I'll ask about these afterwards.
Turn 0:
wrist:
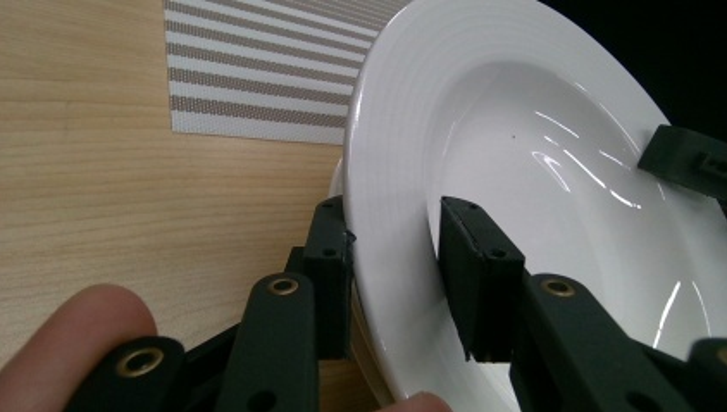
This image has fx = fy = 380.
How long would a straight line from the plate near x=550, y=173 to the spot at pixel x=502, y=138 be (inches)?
1.3
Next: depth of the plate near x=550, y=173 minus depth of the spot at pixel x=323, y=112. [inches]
-1.9
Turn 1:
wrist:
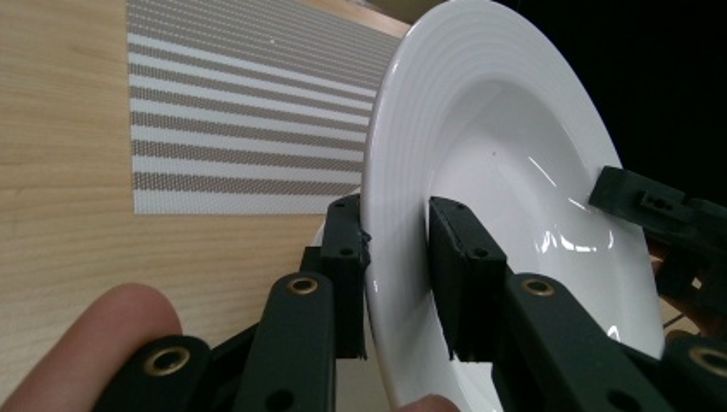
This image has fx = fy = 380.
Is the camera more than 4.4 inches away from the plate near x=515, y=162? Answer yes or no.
Yes
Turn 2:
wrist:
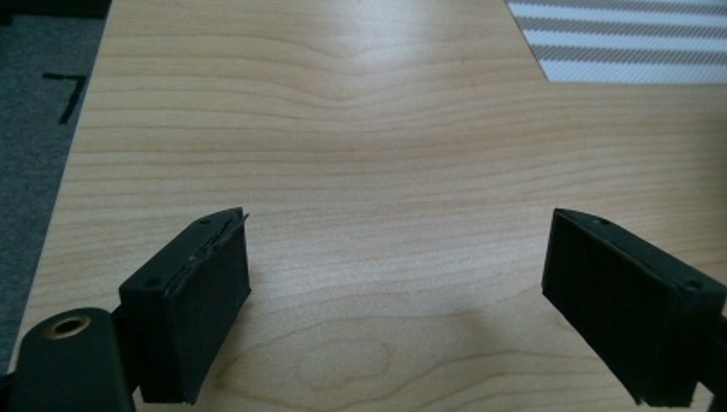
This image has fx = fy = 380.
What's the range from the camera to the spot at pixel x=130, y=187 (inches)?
4.6
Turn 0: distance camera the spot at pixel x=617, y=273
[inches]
7.2
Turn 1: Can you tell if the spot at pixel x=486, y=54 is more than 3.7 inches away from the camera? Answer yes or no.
Yes
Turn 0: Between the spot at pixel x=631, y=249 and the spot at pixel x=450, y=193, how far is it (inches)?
4.3
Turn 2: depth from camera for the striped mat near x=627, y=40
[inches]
7.9
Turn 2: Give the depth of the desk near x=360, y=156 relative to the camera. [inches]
5.3
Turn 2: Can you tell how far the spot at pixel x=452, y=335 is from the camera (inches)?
4.3
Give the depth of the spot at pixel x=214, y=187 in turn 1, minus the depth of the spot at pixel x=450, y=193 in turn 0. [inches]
2.0
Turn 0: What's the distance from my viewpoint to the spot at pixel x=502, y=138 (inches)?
6.8
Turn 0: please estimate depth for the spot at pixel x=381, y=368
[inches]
3.2
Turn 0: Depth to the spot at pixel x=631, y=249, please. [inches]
7.3
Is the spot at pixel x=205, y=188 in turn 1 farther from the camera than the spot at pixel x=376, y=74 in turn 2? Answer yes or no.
Yes
